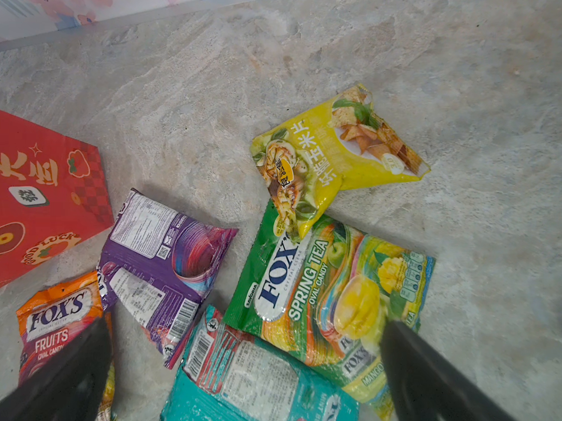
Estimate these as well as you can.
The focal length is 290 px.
fingertip-to-yellow packet distance (metres) = 0.210
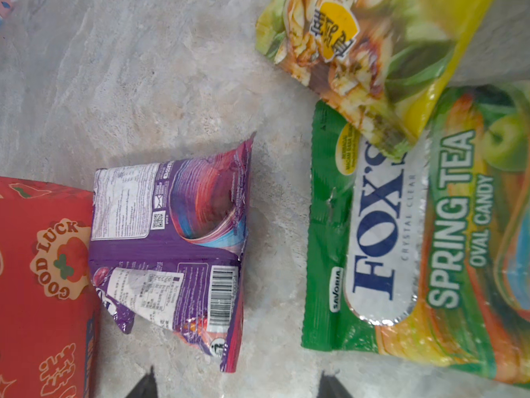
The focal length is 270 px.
fingertip-to-yellow-green packet at (364, 54) distance (metres) = 0.141
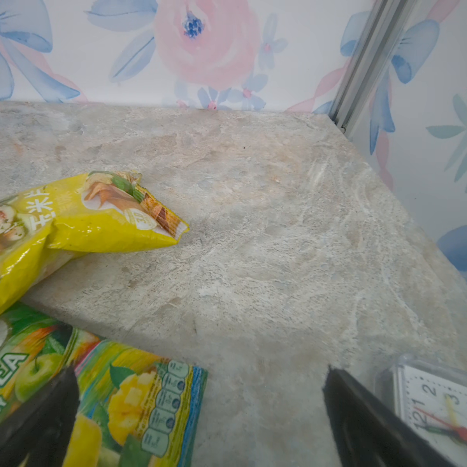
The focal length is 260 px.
fingertip-to-small white clock at (448, 413) distance (metres) = 0.143
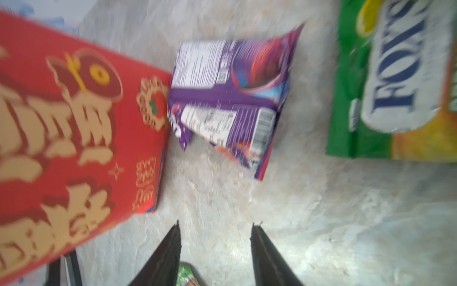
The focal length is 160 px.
fingertip-to-red paper bag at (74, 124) distance (metres) = 0.124
